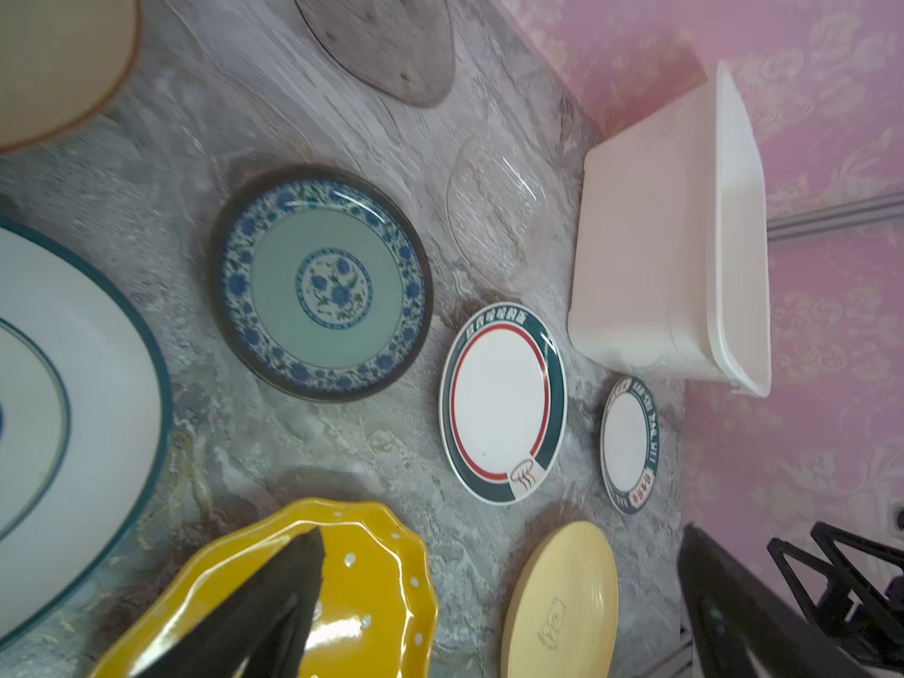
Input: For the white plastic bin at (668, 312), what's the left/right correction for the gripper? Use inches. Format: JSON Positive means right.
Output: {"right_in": 7.2}
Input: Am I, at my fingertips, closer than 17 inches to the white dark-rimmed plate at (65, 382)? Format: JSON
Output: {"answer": true}
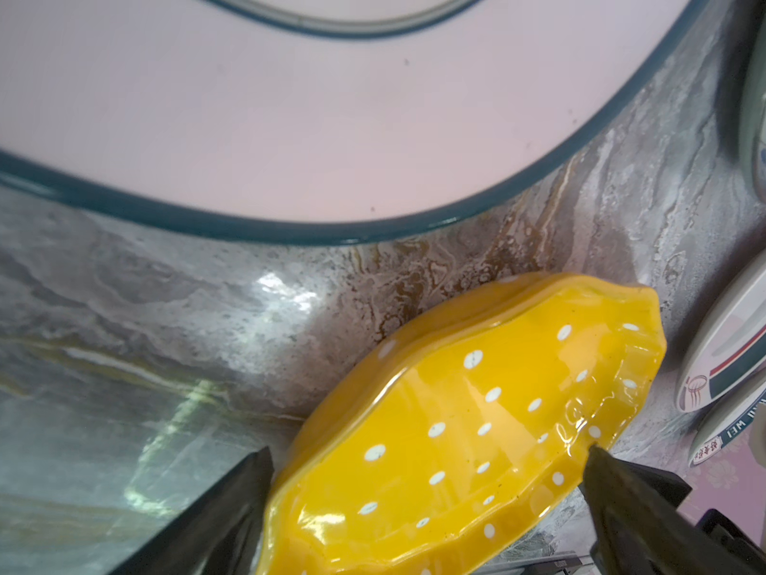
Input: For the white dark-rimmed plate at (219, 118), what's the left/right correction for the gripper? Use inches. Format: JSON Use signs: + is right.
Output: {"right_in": -1.4}
